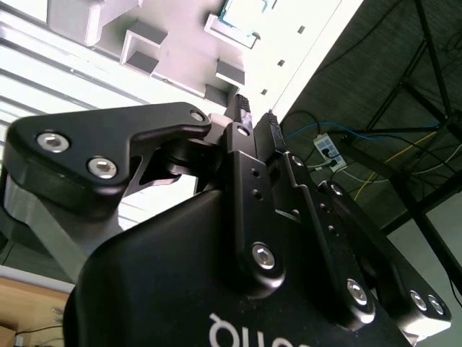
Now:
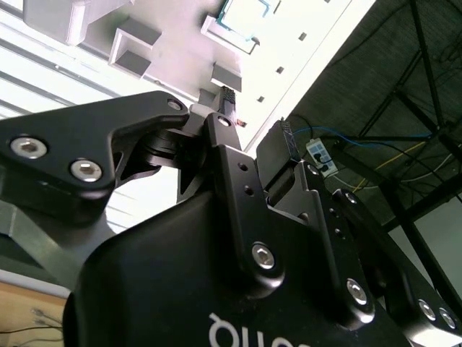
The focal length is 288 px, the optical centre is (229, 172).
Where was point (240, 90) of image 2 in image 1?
[243, 83]
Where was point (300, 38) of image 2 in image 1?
[299, 31]
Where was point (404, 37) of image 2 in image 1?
[408, 28]
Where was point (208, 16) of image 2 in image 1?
[210, 15]
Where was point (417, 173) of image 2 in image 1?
[428, 164]
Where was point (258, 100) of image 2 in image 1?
[261, 92]
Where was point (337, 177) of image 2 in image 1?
[346, 172]
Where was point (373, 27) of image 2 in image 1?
[376, 20]
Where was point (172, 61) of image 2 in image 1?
[178, 59]
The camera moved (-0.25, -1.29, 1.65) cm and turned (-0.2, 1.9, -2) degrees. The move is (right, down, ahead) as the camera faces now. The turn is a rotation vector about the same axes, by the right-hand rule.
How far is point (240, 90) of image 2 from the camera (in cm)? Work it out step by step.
Match in image 1: (243, 83)
Lens distortion: small
Without the rotation = (243, 83) rotated by (0.2, -1.9, 2) degrees = (237, 82)
Disparity in y = 82 - 90 = -8 px, too small to triangulate
Estimated depth: about 28.6 cm
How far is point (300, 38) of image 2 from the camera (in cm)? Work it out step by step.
Match in image 1: (299, 31)
Lens distortion: small
Without the rotation = (299, 31) rotated by (0.2, -1.9, 2) degrees = (294, 33)
Disparity in x = 294 - 300 = -6 px, too small to triangulate
Estimated depth: about 29.2 cm
